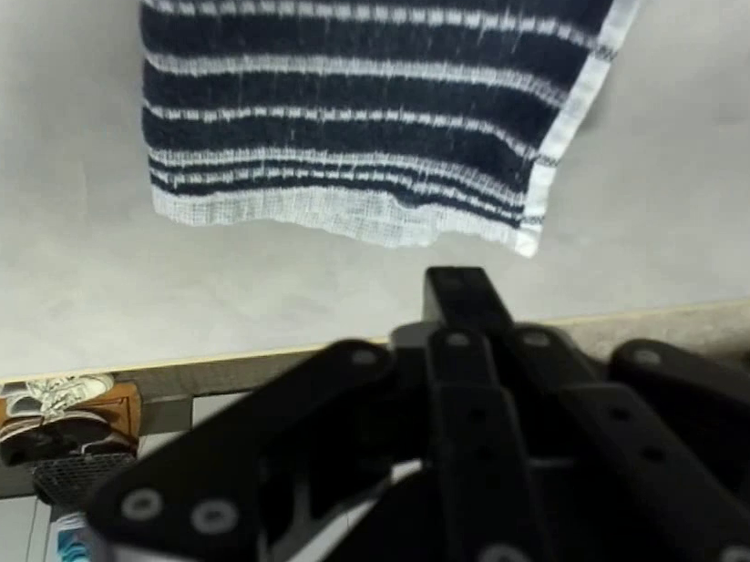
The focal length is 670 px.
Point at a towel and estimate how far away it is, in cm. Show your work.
Pixel: (382, 41)
Endpoints: (143, 81), (601, 81)
Apparent size = 601 - 143 = 458 px
Real size ≈ 15.5 cm
Depth = focal length × real size / apparent size = 670 × 15.5 / 458 = 22.7 cm
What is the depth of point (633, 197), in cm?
31.4
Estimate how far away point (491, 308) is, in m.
0.143
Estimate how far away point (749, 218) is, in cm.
33.3
